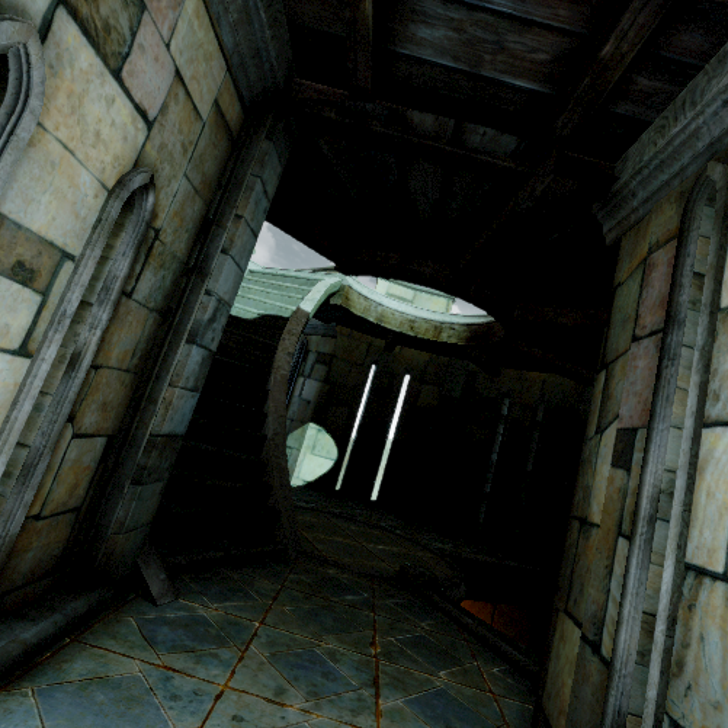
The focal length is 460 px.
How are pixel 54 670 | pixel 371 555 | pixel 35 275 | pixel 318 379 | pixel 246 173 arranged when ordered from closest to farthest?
pixel 35 275 → pixel 54 670 → pixel 246 173 → pixel 371 555 → pixel 318 379

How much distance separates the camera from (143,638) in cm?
316

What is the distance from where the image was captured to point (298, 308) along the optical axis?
8258mm

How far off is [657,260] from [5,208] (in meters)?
3.65

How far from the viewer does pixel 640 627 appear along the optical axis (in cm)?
237

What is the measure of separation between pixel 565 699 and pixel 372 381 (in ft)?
31.6

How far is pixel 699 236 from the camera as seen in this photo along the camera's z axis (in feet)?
8.79

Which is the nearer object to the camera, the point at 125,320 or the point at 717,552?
the point at 717,552

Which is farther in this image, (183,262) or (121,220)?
(183,262)

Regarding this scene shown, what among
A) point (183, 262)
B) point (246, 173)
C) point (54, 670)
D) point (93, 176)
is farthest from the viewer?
point (246, 173)

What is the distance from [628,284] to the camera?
3497mm

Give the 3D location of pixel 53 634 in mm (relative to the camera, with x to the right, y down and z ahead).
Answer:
(-1728, 1492, 2780)

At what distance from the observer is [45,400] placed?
2.54m

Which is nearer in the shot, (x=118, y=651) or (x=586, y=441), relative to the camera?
(x=118, y=651)

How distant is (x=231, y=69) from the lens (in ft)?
10.6

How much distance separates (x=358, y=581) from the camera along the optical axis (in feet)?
18.2

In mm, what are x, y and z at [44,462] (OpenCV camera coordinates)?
(-1679, 506, 2572)

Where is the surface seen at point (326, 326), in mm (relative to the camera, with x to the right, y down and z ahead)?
(-987, -1067, 12456)

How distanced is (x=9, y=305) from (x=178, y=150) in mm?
1430

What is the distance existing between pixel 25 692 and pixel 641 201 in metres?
4.83

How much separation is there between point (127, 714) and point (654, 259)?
4.07 m

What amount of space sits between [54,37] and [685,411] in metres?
3.48

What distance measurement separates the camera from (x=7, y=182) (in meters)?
1.87
